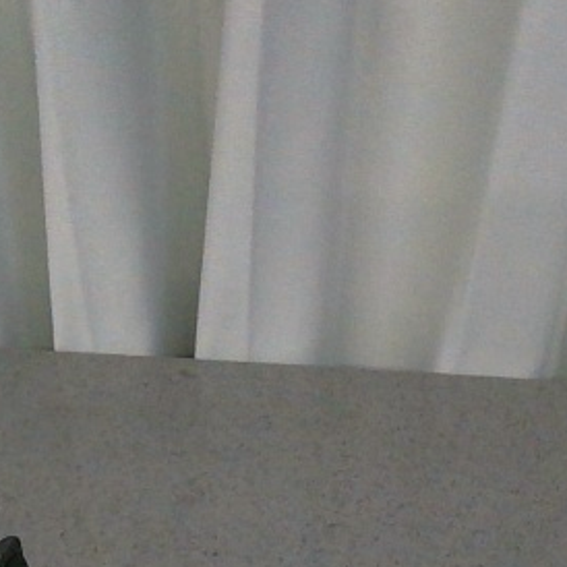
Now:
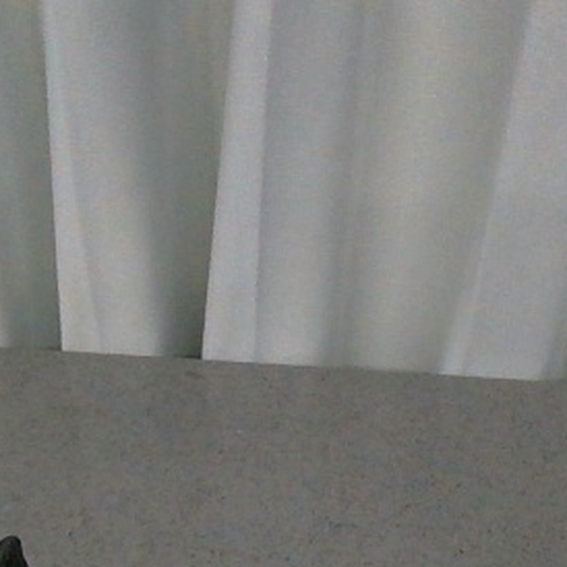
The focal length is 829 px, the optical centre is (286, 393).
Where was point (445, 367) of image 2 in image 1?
[439, 365]
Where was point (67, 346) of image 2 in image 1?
[59, 346]
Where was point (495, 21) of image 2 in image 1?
[487, 18]
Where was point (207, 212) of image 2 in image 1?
[200, 210]
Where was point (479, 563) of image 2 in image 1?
[472, 562]
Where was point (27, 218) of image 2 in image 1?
[19, 217]
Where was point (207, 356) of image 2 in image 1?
[200, 356]
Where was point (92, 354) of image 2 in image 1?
[84, 354]
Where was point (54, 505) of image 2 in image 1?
[46, 507]
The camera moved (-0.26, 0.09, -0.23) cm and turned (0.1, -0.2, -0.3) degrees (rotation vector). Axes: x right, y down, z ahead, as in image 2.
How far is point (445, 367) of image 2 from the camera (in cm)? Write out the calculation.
Same point in image 1: (439, 365)
Lens distortion: small
Without the rotation = (439, 365) rotated by (-0.1, 0.2, 0.3) degrees = (442, 367)
Parallax in x = 442 - 445 = -3 px, too small to triangulate
Depth ≈ 72.1 cm
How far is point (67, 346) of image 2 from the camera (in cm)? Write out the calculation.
Same point in image 1: (59, 346)
Lens distortion: small
Without the rotation = (59, 346) rotated by (-0.1, 0.2, 0.3) degrees = (62, 346)
Parallax in x = 62 - 67 = -5 px, too small to triangulate
Depth ≈ 73.1 cm
